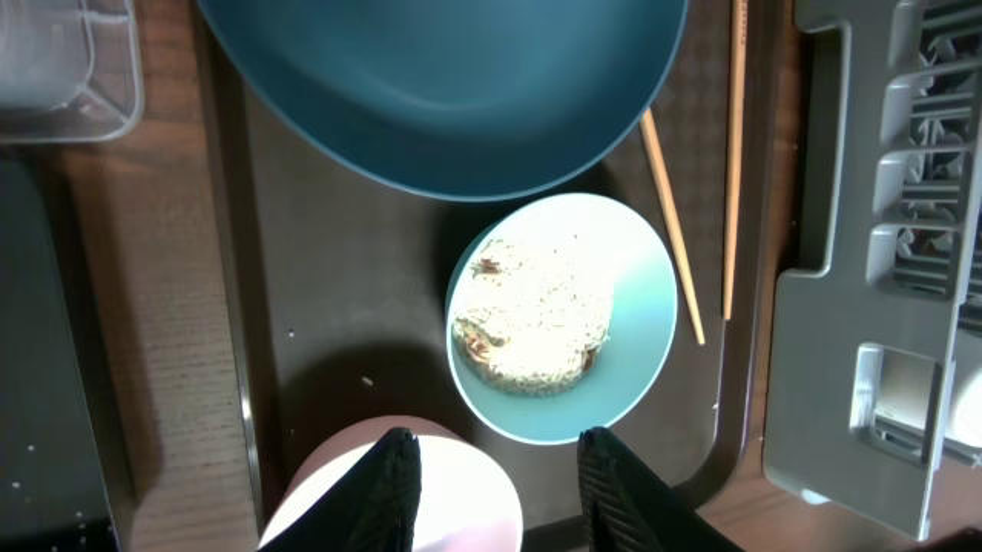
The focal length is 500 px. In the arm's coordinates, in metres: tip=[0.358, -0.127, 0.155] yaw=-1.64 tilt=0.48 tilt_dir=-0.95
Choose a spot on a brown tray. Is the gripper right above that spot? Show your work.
Brown tray: pixel (342, 247)
Where the gripper would land: (370, 296)
Gap right in the image ≈ -0.012 m
Gap up in the image ≈ 0.023 m
Image right, in the arm's axes = (cos(yaw), sin(yaw)) = (cos(-1.64), sin(-1.64)) = (-0.069, -0.998)
Image up, in the arm's axes = (-sin(yaw), cos(yaw)) = (0.998, -0.069)
Move = gap right · image right + gap up · image up = -0.012 · (-0.069, -0.998) + 0.023 · (0.998, -0.069) = (0.024, 0.010) m
Goal = tip + move = (0.358, -0.127) + (0.024, 0.010) = (0.382, -0.117) m
Length of the move = √(0.024² + 0.010²) = 0.026 m
Lined up (within 0.02 m)? 0.026 ≥ 0.02, so no
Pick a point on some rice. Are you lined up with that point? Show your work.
Rice: pixel (537, 298)
Where the gripper would land: (370, 296)
Gap right in the image ≈ 0.084 m
Gap up in the image ≈ -0.004 m
Image right, in the arm's axes = (cos(yaw), sin(yaw)) = (cos(-1.64), sin(-1.64)) = (-0.069, -0.998)
Image up, in the arm's axes = (-sin(yaw), cos(yaw)) = (0.998, -0.069)
Move = gap right · image right + gap up · image up = 0.084 · (-0.069, -0.998) + (-0.004) · (0.998, -0.069) = (-0.010, -0.084) m
Goal = tip + move = (0.358, -0.127) + (-0.010, -0.084) = (0.348, -0.211) m
Length of the move = √((-0.010)² + (-0.084)²) = 0.085 m
Lined up (within 0.02 m)? 0.085 ≥ 0.02, so no
